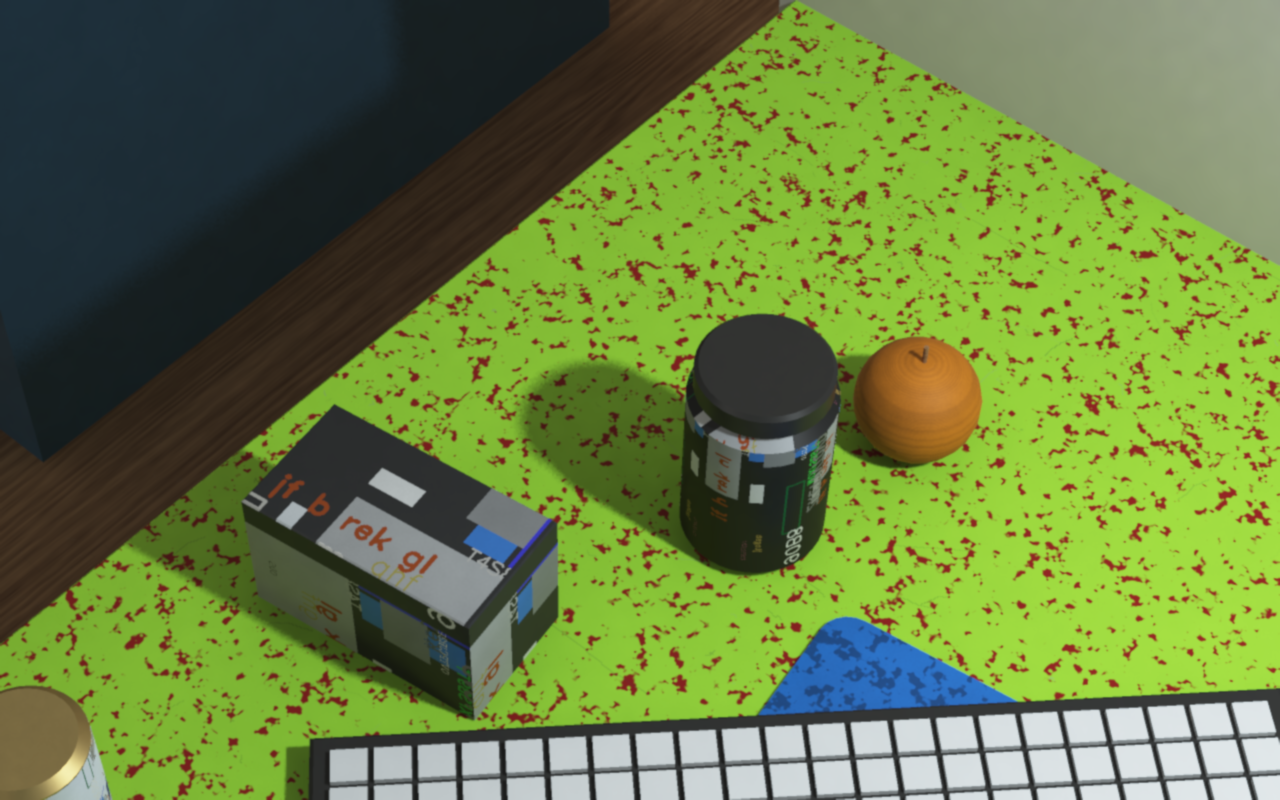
Depth estimate for the jar located at (758,442), please. Give it in millimetres. ~1030 mm
Depth estimate for the box located at (404,559), please. Give it in millimetres. ~1017 mm
Depth estimate for the surface at (477,681), please. Give it in millimetres. ~1032 mm
Depth estimate for the surface at (534,535), please. Give it in millimetres. ~1026 mm
